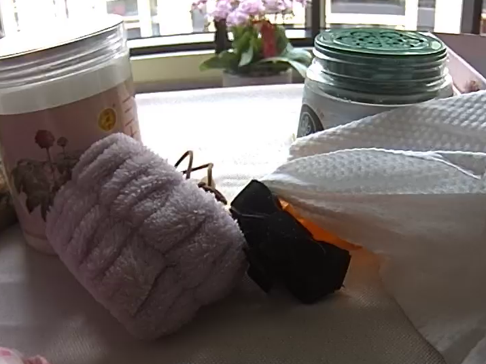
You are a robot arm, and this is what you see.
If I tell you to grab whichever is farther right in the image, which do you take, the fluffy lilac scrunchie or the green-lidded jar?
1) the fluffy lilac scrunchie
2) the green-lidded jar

2)

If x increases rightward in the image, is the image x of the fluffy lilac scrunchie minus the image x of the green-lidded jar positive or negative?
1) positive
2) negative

2)

